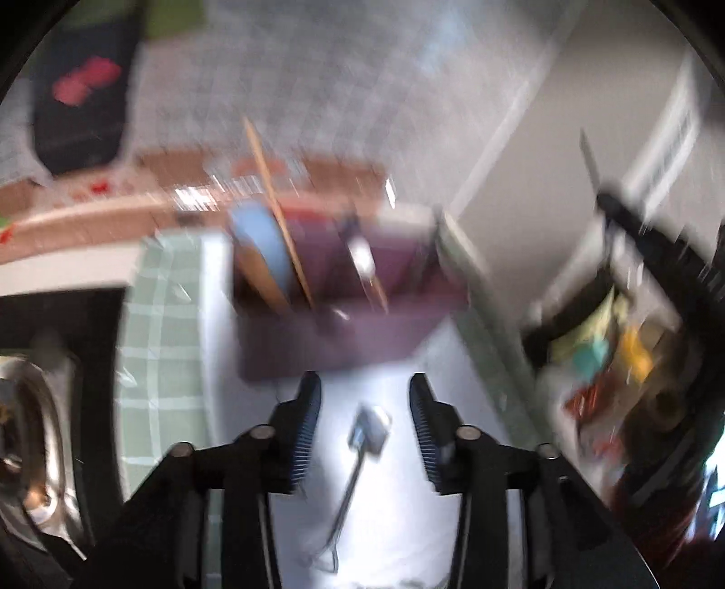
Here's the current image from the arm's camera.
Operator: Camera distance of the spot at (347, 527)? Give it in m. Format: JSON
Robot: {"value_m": 0.171}
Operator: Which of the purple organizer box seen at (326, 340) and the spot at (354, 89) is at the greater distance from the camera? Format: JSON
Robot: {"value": "spot at (354, 89)"}
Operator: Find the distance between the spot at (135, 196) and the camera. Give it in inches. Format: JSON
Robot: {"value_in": 8.7}
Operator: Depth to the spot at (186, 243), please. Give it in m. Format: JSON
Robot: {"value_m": 0.281}
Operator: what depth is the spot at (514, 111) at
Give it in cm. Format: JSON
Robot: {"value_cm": 28.7}
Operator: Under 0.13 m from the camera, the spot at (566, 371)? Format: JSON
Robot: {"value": false}
